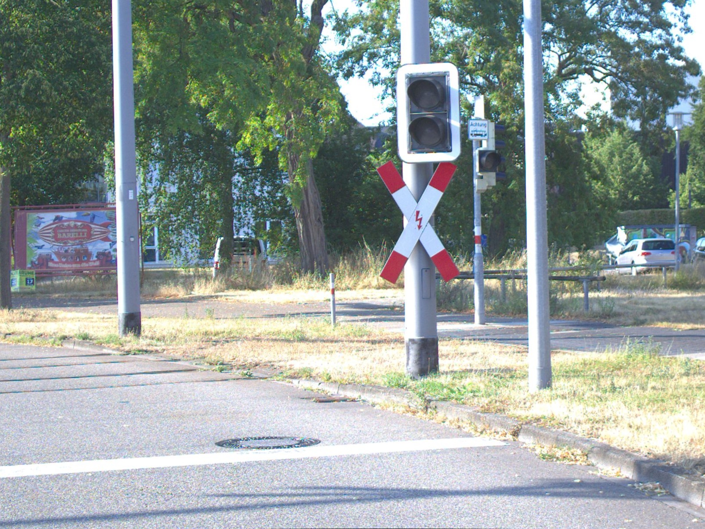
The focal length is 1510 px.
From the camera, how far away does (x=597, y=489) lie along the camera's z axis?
30.1ft

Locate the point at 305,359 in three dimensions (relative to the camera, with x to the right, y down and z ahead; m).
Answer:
(-0.60, 1.20, 19.19)

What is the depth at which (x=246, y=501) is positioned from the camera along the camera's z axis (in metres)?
8.88

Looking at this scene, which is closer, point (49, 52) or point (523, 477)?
point (523, 477)

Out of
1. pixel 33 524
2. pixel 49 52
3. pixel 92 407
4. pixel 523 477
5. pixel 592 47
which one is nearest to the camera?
pixel 33 524

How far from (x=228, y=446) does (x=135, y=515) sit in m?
3.04

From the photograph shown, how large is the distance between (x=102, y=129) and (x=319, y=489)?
19758 millimetres

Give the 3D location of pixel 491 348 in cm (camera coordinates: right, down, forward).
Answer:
(189, 113, 2053)

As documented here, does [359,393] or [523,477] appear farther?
[359,393]

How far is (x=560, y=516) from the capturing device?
26.9 ft

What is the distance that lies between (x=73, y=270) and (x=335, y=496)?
1318 inches

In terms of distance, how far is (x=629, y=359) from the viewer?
18.0 metres

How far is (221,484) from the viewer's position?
947 cm

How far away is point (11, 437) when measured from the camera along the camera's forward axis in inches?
477

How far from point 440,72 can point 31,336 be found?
20487mm

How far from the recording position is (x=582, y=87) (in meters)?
48.3

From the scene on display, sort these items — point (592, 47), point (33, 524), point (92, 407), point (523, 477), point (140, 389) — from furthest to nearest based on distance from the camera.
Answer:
point (592, 47) > point (140, 389) > point (92, 407) > point (523, 477) > point (33, 524)

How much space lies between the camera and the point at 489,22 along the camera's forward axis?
38386 mm

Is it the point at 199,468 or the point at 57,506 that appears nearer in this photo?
the point at 57,506

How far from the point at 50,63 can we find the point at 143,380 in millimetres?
11285

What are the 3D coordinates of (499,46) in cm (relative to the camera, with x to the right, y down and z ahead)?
(383, -561, 3915)

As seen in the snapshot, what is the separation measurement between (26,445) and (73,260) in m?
30.5

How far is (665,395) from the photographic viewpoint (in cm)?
1325
